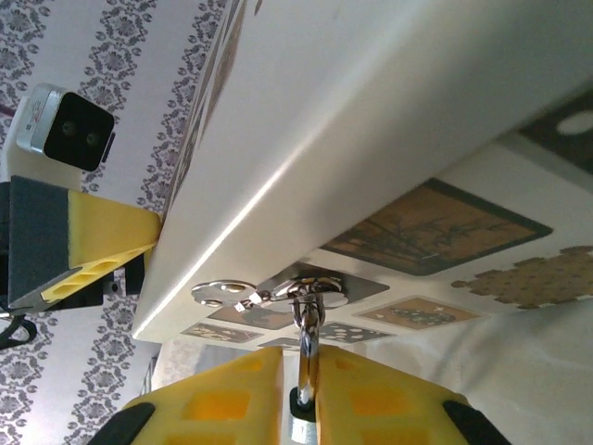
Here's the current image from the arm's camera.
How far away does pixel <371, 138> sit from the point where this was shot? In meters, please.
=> 0.040 meters from the camera.
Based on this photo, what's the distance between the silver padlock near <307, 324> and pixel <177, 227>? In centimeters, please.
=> Estimated: 5.5 centimeters.
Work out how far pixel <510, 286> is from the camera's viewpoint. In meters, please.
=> I'd estimate 0.079 meters.
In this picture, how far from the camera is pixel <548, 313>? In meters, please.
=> I'd say 0.089 meters.
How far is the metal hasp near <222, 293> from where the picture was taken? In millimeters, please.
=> 91 millimeters, roughly.
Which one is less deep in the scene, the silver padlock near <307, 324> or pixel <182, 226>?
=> Closer: the silver padlock near <307, 324>
